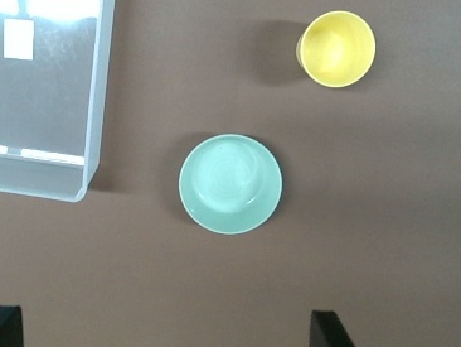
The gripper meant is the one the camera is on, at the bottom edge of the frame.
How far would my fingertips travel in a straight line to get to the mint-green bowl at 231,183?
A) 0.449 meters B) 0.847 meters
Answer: A
